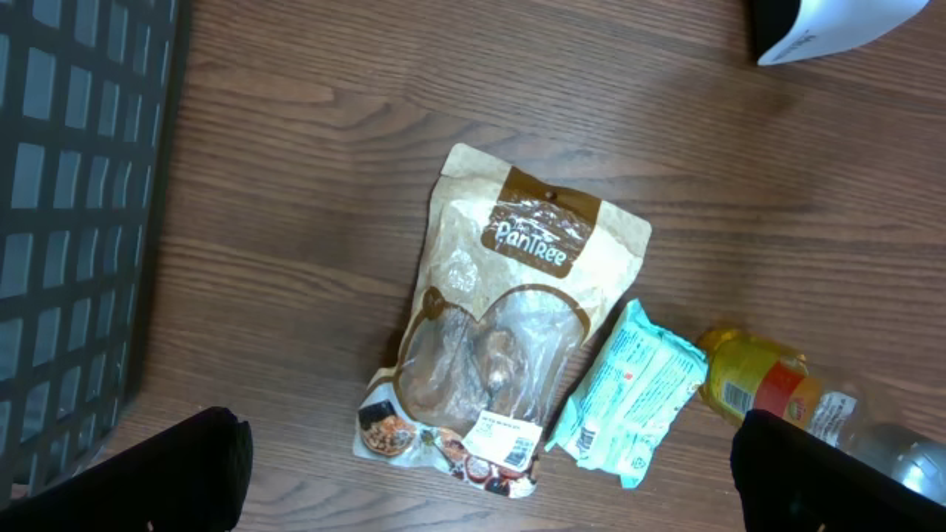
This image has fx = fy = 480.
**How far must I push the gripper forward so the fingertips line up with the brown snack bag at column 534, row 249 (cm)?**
23.8 cm.

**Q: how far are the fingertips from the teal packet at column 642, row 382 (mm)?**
275 mm.

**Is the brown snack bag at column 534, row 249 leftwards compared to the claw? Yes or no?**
No.

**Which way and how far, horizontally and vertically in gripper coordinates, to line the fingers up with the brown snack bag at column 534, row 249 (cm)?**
Right 4.1 cm; down 6.4 cm.

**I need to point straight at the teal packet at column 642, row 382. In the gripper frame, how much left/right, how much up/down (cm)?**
Right 11.8 cm; down 14.9 cm.

